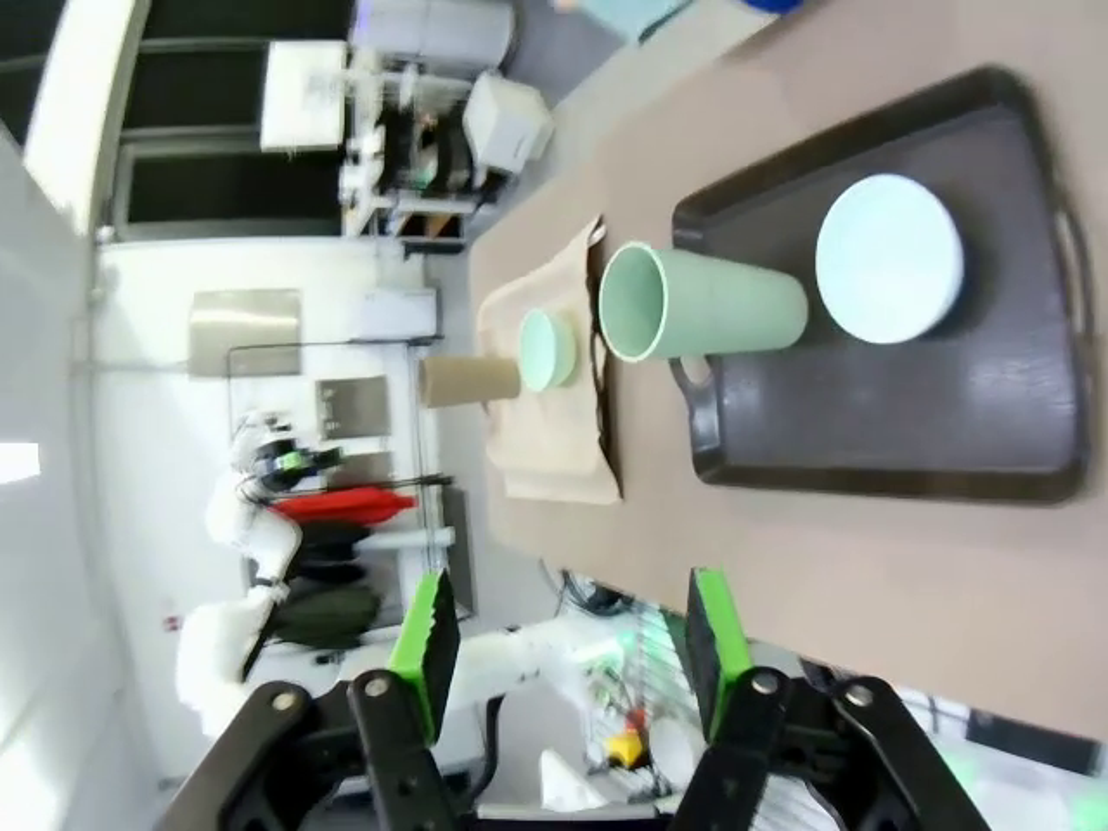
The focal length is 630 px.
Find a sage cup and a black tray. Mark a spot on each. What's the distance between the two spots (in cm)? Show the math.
Sage cup: pixel (721, 310), depth ≈ 43.7 cm
Black tray: pixel (935, 418), depth ≈ 39.6 cm
Offset in the image plane ≈ 17.1 cm
Depth offset = 43.7 - 39.6 = 4.1 cm
Distance = √(offset in the image plane² + depth offset²) = √(17.1² + 4.1²) = 17.6 cm
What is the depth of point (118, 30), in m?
3.049
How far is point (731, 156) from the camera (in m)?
0.557
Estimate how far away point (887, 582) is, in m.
0.444
